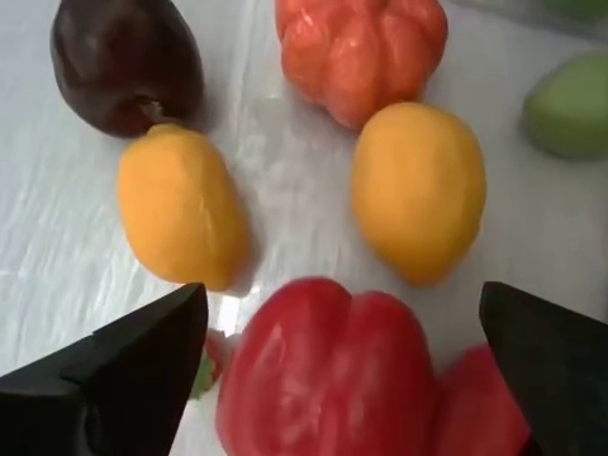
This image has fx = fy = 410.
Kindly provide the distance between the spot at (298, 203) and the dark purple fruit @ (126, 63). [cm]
10.0 cm
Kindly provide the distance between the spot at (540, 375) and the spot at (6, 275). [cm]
23.9 cm
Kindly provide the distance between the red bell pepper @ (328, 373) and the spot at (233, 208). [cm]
8.2 cm
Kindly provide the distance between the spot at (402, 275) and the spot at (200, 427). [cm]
11.8 cm
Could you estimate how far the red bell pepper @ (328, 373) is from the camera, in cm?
13.2 cm
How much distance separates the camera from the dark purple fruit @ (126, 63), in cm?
17.3 cm
